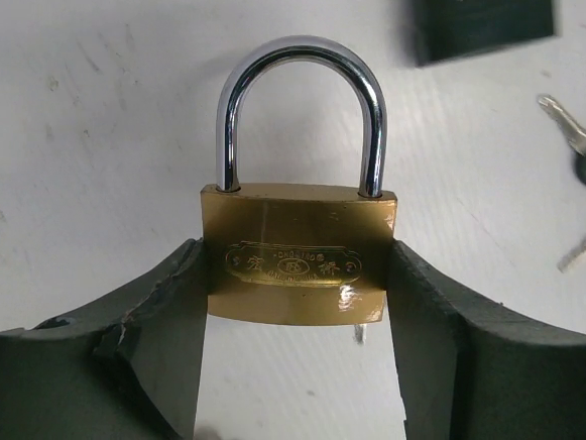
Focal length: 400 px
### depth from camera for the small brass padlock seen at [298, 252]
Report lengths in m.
About 0.13 m.

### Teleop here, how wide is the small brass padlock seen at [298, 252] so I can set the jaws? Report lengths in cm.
About 6 cm.

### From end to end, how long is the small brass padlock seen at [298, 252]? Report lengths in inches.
About 4 in.

